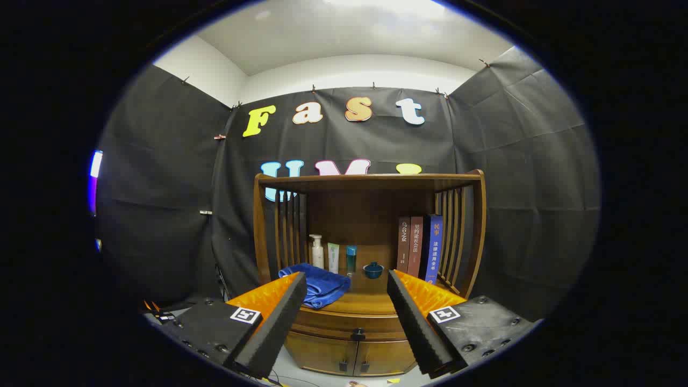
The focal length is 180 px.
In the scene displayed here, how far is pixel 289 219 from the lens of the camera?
2.018 ft

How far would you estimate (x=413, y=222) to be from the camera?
53.7 cm

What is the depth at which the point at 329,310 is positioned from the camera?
0.376 meters

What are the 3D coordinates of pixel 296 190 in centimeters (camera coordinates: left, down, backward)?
(18.2, -4.1, -59.7)

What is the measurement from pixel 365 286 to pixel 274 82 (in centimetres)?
220.1

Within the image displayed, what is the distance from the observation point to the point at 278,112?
1282 mm

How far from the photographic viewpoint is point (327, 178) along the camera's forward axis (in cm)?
39.3

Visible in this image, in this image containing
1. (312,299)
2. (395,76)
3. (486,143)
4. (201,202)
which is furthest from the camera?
(395,76)

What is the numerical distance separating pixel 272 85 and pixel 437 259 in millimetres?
2174

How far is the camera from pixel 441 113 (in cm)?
121.2

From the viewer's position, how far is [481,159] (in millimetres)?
913

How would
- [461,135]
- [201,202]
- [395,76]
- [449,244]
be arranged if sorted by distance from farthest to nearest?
[395,76] > [461,135] > [201,202] > [449,244]

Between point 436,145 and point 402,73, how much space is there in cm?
102.6

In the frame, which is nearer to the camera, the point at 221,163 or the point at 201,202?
the point at 201,202

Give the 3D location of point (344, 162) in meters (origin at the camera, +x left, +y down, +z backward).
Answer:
(0.029, -0.314, -1.217)

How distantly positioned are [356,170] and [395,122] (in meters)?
0.571

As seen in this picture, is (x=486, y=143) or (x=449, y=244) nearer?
(x=449, y=244)

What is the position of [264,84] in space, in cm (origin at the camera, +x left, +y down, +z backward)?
(95.0, -152.0, -138.9)

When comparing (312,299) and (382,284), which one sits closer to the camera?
(312,299)

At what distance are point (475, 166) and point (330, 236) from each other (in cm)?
108.8

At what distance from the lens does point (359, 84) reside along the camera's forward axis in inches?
51.34

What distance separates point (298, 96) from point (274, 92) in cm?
34.0

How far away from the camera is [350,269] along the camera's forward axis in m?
0.638
